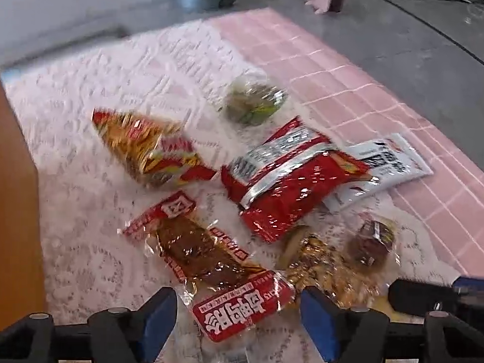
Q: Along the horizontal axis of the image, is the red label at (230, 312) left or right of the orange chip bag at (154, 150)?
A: Right
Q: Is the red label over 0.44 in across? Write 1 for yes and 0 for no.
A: 1
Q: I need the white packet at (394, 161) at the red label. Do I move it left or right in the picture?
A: Left
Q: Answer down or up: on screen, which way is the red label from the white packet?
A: Down
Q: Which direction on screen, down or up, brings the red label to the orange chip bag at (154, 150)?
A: Up
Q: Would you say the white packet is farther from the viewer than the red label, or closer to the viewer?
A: Farther
